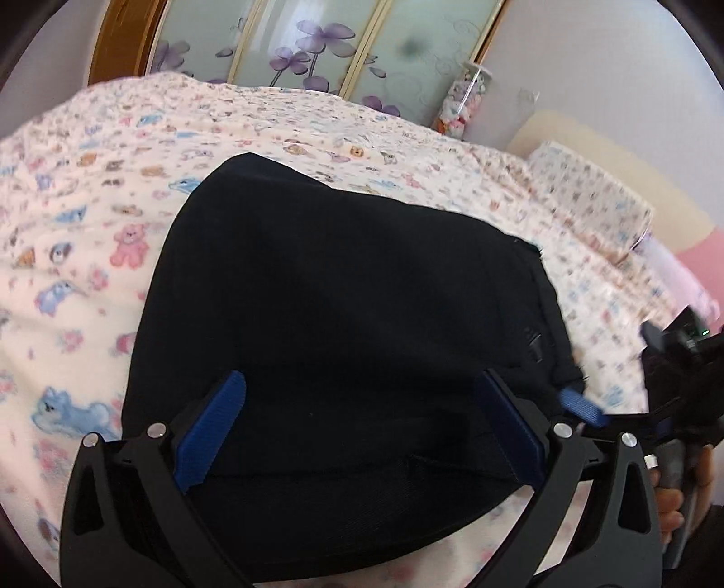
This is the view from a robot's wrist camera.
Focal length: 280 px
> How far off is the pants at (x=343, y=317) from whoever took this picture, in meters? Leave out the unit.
0.134
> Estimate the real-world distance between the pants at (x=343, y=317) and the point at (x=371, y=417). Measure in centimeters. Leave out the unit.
5.0
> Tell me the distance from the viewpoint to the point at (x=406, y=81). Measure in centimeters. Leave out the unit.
164.8
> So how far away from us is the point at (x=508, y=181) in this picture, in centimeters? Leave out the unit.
88.9
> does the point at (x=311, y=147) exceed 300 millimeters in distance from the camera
yes
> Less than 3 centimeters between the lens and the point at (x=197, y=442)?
no
